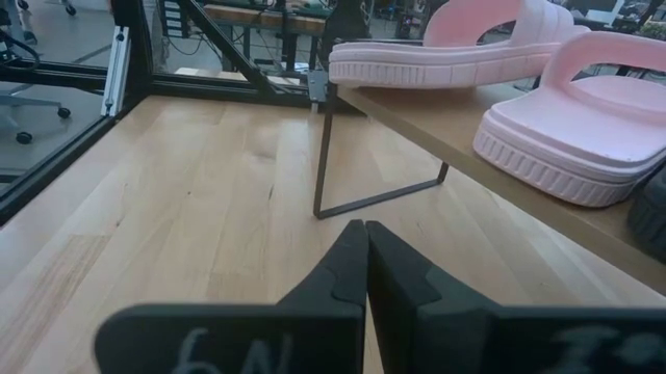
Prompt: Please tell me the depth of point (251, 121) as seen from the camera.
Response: Approximately 546 mm.

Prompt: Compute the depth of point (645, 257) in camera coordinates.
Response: Approximately 125 mm.

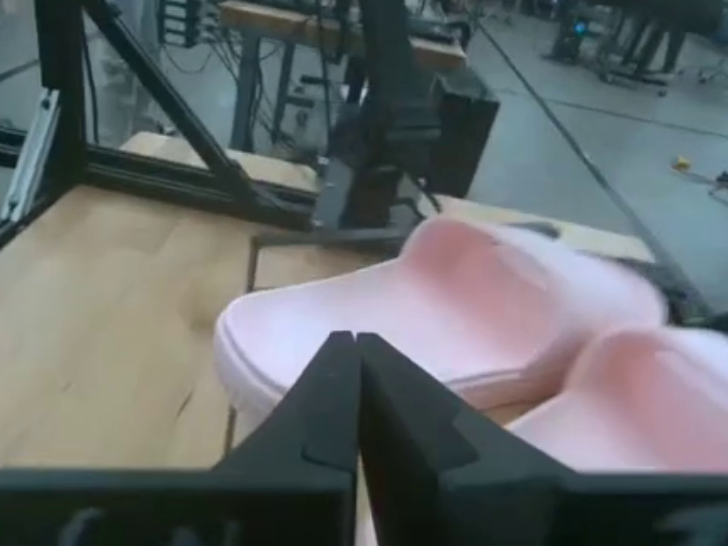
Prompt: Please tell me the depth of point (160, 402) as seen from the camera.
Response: Approximately 390 mm.

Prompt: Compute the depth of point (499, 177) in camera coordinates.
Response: Approximately 3003 mm.

